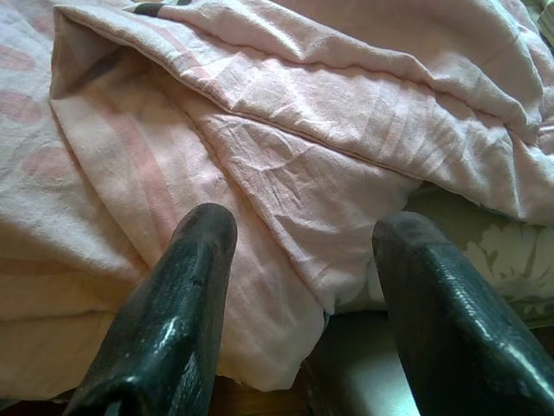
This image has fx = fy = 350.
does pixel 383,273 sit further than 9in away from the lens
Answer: no
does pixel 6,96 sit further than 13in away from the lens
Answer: no
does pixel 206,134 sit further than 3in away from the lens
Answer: yes
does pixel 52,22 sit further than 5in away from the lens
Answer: yes
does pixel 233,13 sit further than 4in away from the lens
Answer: yes
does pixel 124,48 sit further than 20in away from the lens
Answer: no
